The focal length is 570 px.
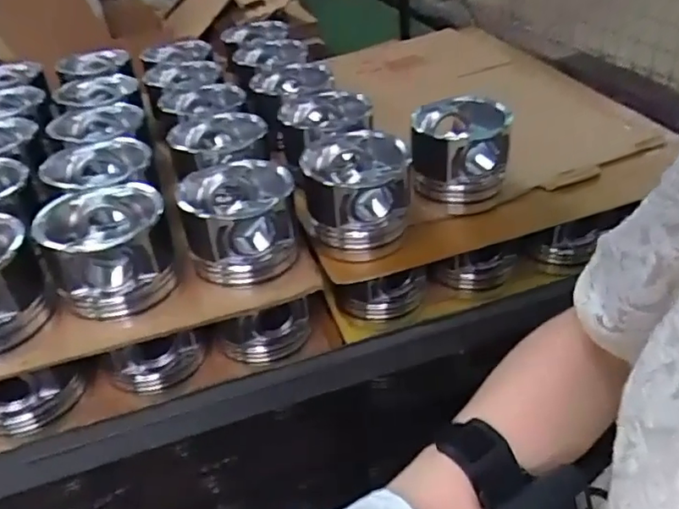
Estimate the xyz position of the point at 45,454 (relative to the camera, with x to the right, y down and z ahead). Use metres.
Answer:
(-0.273, 0.185, 0.532)

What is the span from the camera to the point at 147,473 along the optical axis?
28.42 inches

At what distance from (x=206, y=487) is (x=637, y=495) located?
0.614 m

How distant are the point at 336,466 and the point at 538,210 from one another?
0.434m

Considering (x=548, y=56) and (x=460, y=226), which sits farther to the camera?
(x=548, y=56)

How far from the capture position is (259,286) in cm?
57.9

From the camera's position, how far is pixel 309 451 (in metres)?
0.777

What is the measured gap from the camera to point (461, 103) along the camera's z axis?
0.683m

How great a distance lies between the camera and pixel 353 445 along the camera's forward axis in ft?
2.578

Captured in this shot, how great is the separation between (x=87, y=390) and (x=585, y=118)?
72.0 cm

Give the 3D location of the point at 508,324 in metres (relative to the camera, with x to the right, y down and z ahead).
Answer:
(0.183, 0.076, 0.614)

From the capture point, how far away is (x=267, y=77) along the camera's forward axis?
82.9 cm

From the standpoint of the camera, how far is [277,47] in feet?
3.050

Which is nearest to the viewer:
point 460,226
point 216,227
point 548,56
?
point 216,227

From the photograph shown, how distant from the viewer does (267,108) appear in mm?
783

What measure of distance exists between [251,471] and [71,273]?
1.270 ft

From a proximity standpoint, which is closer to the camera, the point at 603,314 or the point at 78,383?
the point at 603,314

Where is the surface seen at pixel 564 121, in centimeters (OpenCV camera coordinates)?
(32.0, -18.9, 81.1)

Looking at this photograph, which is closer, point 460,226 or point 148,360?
point 148,360

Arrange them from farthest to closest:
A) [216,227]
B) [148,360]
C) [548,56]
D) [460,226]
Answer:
[548,56] > [460,226] > [148,360] > [216,227]

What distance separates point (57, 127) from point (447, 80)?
2.109 feet

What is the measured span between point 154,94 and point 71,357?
45.0 cm

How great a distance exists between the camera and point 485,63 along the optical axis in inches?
39.17
